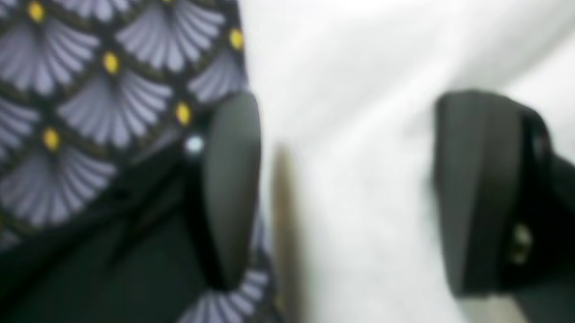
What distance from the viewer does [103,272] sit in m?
0.073

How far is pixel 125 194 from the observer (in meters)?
0.083

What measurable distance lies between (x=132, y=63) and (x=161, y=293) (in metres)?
0.088

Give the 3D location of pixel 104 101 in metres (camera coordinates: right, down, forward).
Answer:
(-0.054, -0.018, 0.152)

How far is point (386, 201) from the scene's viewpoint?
12.2 centimetres

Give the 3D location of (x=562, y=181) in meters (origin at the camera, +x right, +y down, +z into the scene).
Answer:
(0.048, 0.003, 0.077)

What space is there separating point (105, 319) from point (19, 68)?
0.367ft

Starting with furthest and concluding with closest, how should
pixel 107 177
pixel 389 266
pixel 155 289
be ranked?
pixel 107 177, pixel 389 266, pixel 155 289

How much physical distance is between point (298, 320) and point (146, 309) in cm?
5.7

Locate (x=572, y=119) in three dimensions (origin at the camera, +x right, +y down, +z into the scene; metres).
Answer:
(0.075, -0.011, 0.117)

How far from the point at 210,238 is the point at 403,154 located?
54mm

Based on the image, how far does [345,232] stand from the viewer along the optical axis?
0.126m

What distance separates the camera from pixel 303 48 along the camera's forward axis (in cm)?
13.0

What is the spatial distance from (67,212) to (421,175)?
102 mm

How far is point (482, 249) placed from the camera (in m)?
0.084

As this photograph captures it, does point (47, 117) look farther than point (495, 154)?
Yes

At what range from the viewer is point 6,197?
15.2cm

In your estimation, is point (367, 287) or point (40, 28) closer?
point (367, 287)

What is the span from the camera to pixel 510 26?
0.393 ft

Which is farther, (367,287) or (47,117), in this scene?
(47,117)

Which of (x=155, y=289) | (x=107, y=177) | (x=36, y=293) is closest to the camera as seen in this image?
(x=36, y=293)

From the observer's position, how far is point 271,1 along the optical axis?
13.6 centimetres

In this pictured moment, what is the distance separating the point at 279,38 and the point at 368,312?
7.7 centimetres
